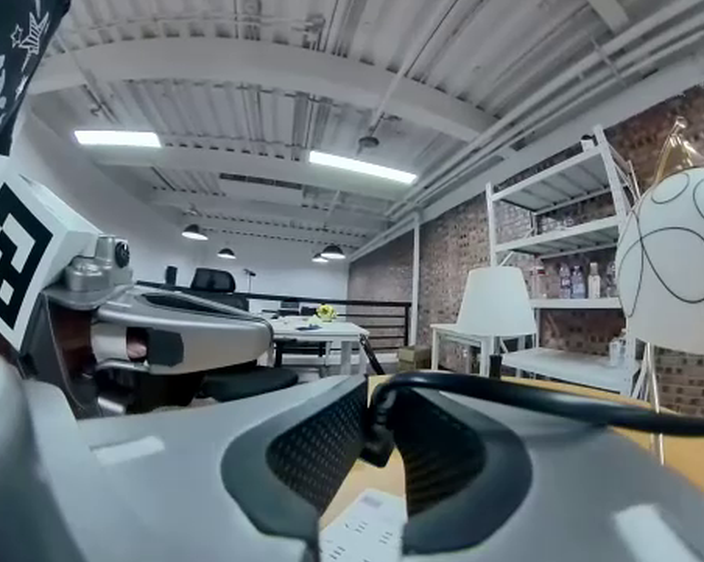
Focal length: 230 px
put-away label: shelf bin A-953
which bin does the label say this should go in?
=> bin A-953
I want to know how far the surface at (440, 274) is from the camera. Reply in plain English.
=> The depth of the surface at (440, 274) is 9.7 feet.
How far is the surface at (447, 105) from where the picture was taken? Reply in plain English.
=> From the lens, the surface at (447, 105) is about 4.9 feet away.
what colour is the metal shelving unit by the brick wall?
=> white
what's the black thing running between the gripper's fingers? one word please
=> cable
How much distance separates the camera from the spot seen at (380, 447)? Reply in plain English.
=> The spot seen at (380, 447) has a depth from the camera of 0.3 feet.
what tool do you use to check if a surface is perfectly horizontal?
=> a spirit level
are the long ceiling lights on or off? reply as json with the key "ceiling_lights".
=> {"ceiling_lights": "on"}
